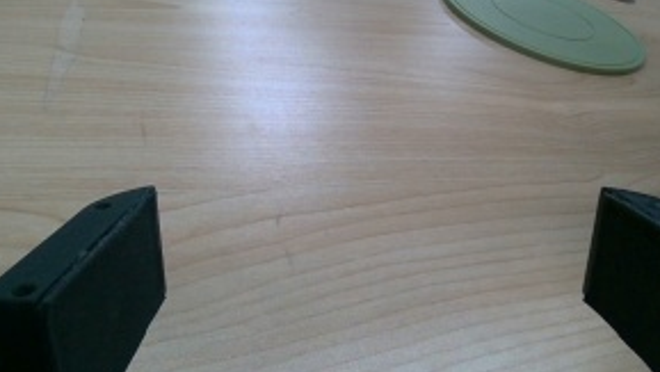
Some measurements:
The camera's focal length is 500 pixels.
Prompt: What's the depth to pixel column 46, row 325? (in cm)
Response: 6.1 centimetres.

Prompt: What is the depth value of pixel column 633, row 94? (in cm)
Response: 31.6 centimetres.

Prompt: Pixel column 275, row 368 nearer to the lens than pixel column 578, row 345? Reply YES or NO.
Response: YES.

